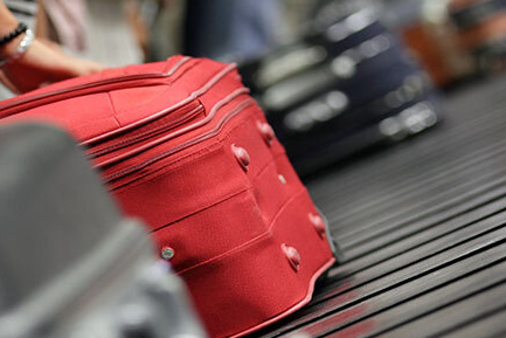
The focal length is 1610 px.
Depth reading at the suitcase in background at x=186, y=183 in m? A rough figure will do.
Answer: I'd say 2.4 meters.
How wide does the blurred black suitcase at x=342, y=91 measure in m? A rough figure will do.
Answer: It's about 0.4 meters across.
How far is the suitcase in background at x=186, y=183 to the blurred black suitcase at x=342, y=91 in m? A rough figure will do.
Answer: Around 1.7 meters.
